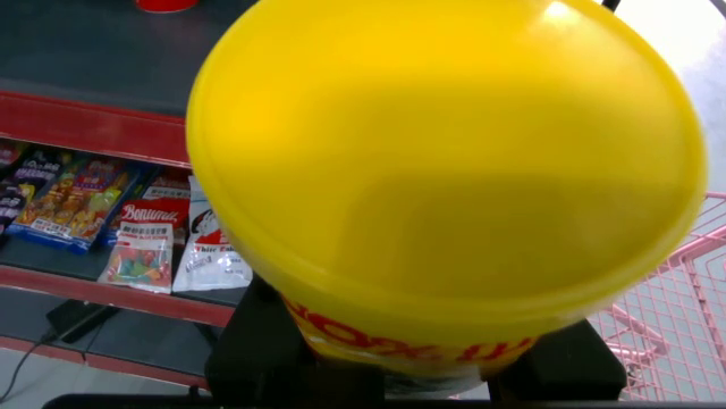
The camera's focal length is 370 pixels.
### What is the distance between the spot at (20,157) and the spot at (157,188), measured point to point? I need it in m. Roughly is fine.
0.32 m

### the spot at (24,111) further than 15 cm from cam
yep

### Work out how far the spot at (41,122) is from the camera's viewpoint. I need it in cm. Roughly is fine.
30 cm

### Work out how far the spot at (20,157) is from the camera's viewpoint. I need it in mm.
776 mm

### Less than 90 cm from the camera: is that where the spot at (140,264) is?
yep

